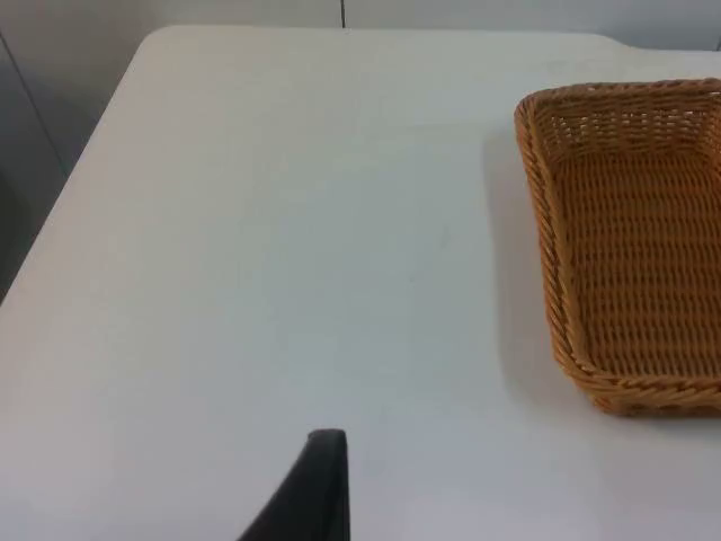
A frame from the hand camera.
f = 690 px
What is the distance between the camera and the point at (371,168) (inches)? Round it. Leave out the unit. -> 24
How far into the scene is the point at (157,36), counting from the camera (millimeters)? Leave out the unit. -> 754
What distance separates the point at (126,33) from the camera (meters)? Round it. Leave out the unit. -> 0.77
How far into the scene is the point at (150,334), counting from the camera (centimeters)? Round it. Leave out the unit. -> 49
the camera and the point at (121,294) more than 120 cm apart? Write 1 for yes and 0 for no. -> 0
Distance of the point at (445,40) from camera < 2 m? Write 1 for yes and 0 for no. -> 1
